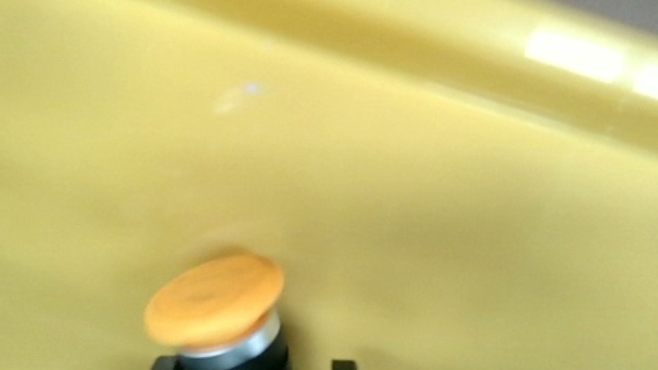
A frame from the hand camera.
1. Turned upside down by a half turn, would the image show the yellow tray located at (435, 191) in its right half?
1: yes
2: no
2: no
2. Hooking the orange-yellow capped button located at (219, 309) and towing it leftward across the picture would take it which way, toward the centre or away from the centre?
1: away from the centre
2: toward the centre
1: away from the centre
